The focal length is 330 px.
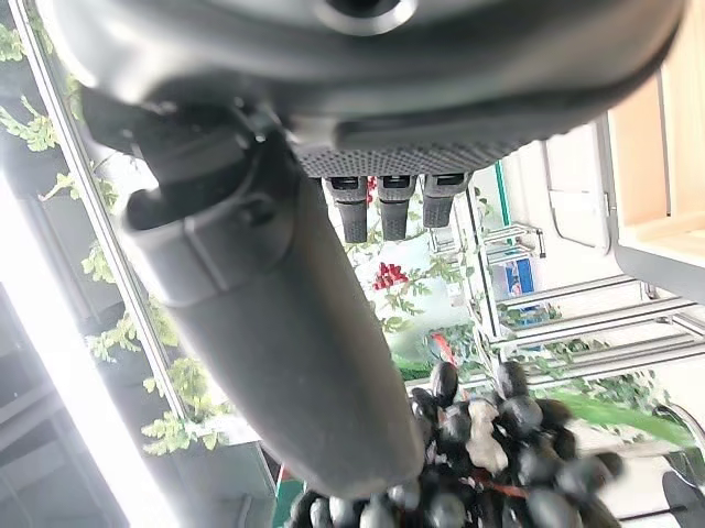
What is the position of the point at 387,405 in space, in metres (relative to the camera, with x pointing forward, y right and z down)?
(0.086, 0.010, 0.034)

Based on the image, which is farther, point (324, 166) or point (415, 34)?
point (324, 166)

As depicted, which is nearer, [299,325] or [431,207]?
[299,325]

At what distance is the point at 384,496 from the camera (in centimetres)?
16.9

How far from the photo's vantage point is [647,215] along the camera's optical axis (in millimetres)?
447

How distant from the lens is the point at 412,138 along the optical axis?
0.06 meters

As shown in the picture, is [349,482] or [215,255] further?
[349,482]

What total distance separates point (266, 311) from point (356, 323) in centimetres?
2.2

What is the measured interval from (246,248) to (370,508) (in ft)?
0.54

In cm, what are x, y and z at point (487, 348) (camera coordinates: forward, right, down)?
(98.6, 41.3, 22.4)

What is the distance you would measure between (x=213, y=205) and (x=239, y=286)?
16 millimetres

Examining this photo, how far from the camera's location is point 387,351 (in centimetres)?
8.8

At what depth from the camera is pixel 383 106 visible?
5.3cm

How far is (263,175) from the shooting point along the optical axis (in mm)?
61

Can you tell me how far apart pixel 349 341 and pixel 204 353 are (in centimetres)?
3.2

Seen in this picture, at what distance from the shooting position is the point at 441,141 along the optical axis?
63 millimetres

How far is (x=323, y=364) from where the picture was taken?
0.249ft

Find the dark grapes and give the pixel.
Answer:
[496, 451]
